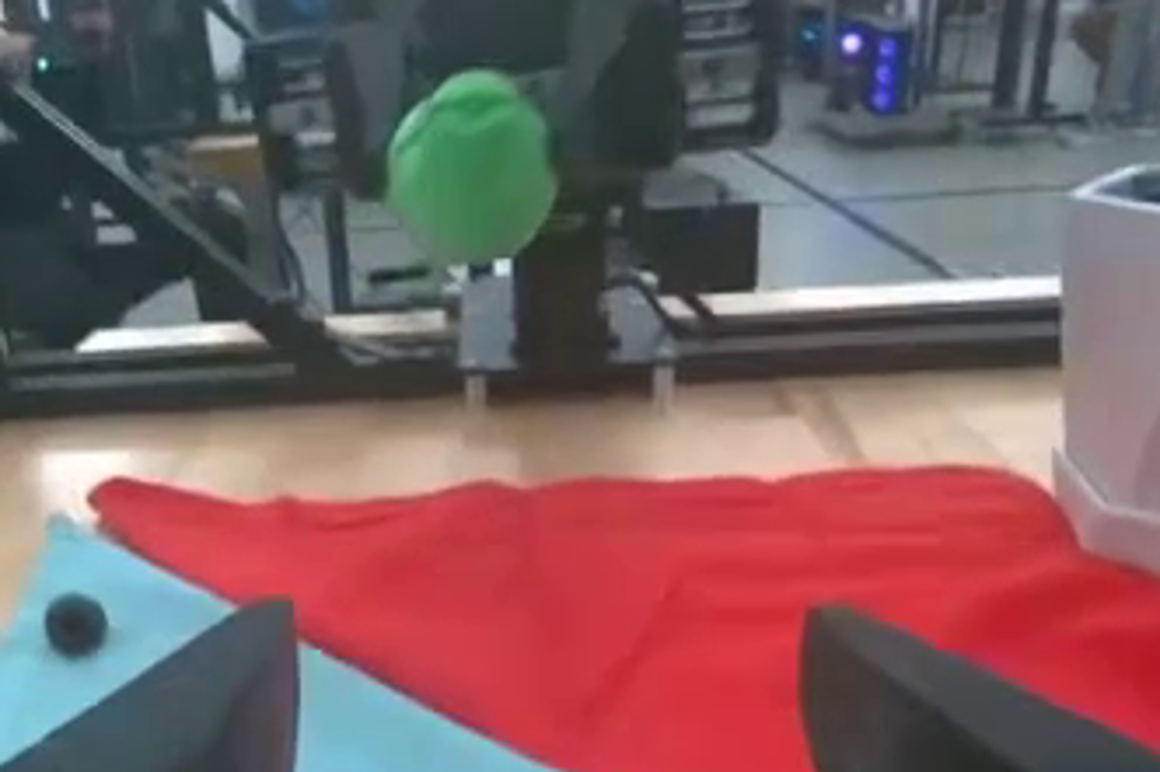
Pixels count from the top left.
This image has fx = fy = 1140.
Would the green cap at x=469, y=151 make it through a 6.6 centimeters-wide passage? yes
